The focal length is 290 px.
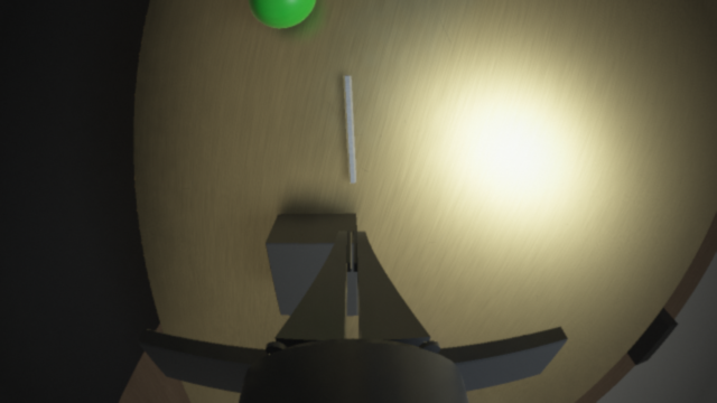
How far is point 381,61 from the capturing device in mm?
184

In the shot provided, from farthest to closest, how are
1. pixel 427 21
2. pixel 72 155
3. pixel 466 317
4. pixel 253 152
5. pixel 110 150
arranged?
pixel 110 150 → pixel 72 155 → pixel 466 317 → pixel 253 152 → pixel 427 21

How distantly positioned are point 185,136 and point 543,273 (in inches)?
15.17

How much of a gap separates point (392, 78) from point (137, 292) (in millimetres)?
919

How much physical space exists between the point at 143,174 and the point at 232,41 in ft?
0.465

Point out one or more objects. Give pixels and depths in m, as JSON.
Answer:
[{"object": "box", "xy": [306, 254], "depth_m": 0.194}]

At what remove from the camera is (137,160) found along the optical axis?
203 mm

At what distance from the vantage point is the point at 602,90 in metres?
0.190

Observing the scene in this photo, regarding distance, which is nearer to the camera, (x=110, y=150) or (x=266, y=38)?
(x=266, y=38)

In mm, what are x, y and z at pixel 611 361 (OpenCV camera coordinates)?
(633, 400, 441)

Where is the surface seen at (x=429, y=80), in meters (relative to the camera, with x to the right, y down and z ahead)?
(0.051, -0.088, 0.190)

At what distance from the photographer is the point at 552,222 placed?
0.811 feet

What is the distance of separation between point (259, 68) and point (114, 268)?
28.39 inches

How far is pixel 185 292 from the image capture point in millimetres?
267

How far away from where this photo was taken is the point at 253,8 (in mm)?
136

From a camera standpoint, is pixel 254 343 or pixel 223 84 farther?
pixel 254 343

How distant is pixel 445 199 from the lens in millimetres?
231

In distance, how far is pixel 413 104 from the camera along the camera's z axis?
0.198 m
